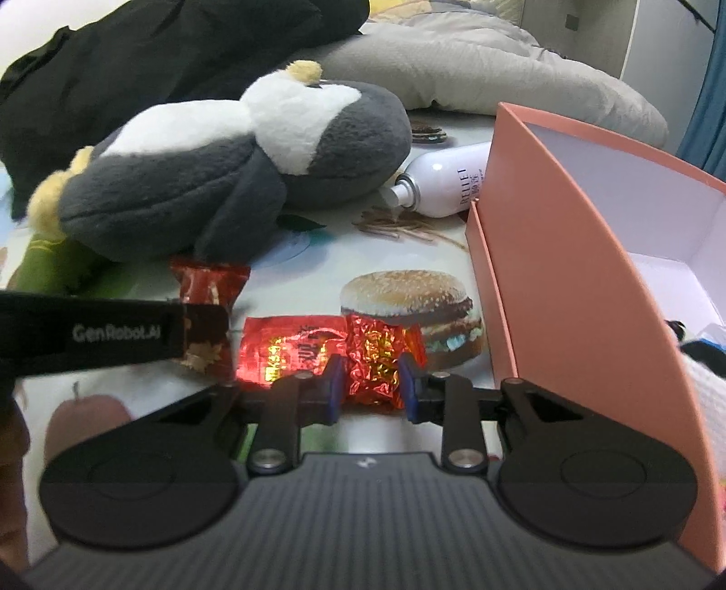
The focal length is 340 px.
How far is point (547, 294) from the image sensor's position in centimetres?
13.8

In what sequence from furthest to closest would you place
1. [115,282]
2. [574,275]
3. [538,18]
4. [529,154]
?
1. [538,18]
2. [115,282]
3. [529,154]
4. [574,275]

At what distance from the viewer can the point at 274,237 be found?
10.40 inches

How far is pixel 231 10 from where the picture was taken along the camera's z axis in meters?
0.270

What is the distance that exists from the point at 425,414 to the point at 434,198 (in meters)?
0.207

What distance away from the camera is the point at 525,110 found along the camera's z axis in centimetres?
20.0

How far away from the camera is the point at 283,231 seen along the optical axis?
0.885ft

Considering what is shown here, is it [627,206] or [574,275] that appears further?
[627,206]

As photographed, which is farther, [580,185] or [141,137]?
[580,185]

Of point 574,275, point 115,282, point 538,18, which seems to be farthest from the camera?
point 538,18

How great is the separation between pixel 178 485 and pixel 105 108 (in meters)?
0.438

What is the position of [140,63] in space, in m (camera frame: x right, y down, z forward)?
(-0.282, -0.269, 0.276)

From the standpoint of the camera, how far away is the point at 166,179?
0.584 ft

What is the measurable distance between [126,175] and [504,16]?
73.44 inches

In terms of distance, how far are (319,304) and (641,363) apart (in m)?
0.189

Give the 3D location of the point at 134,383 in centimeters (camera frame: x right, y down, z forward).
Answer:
(-14.9, 6.5, 16.8)

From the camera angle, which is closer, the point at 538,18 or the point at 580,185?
the point at 580,185

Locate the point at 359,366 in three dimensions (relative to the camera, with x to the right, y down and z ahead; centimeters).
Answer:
(-0.5, 3.8, 14.7)

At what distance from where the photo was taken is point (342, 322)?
15.9 centimetres

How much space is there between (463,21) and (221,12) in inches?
36.79

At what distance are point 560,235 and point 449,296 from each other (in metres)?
0.114

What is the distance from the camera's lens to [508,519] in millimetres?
39

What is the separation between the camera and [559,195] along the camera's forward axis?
130mm
